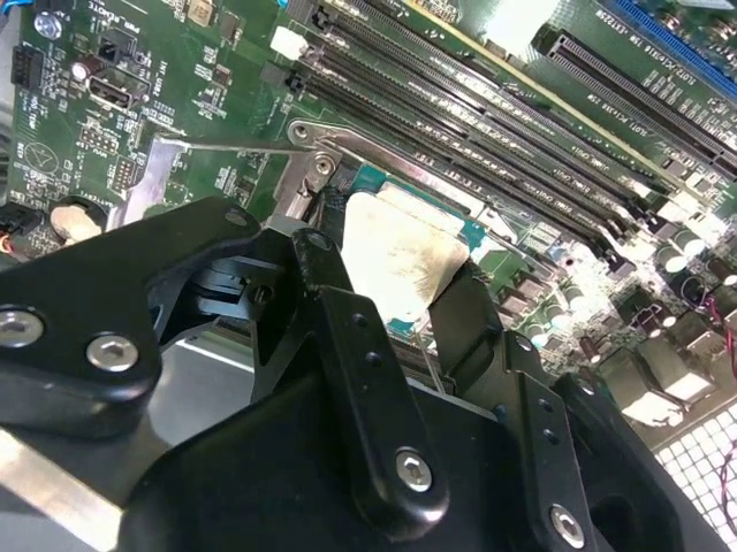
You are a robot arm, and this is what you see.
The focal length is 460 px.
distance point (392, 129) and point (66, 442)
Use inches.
5.4

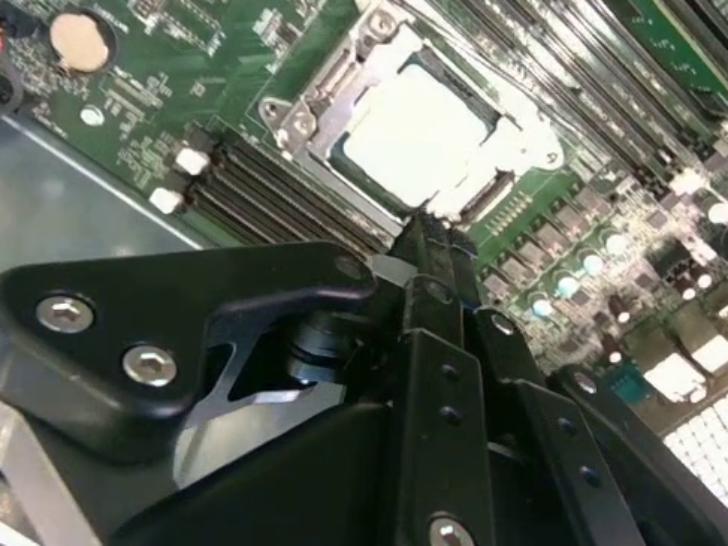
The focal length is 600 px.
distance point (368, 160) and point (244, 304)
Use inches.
5.7

